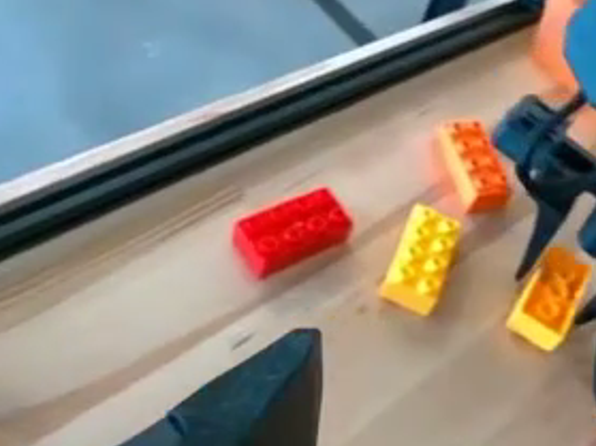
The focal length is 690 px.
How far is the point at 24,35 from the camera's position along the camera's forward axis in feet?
5.535

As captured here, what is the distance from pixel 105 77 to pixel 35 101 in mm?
160

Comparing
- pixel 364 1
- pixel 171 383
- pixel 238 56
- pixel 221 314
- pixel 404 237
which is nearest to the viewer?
pixel 171 383

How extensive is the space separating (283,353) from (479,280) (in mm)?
354

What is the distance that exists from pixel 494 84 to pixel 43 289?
0.361 metres

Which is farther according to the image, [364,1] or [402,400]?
[364,1]

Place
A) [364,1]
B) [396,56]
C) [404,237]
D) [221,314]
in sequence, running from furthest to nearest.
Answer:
[364,1] > [396,56] > [404,237] > [221,314]

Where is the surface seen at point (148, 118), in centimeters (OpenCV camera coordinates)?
(-32.2, -23.0, 161.0)

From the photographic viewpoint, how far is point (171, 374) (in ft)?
1.189

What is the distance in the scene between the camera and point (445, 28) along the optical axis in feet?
1.801

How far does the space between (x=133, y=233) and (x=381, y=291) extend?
0.144 meters

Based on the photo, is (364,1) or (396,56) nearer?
(396,56)

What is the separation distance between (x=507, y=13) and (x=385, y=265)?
0.948ft

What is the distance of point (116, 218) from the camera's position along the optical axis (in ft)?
1.349

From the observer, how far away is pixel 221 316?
38.6 centimetres

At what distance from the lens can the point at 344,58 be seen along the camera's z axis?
0.516m

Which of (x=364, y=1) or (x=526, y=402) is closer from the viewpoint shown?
(x=526, y=402)

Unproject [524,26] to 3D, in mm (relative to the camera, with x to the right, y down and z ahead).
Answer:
(198, -172, 586)

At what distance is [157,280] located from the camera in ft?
1.287

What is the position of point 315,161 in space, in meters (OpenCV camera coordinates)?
(0.013, -0.040, 0.462)

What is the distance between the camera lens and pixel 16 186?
399 mm

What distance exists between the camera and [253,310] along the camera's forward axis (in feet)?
1.283

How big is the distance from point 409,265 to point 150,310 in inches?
5.73
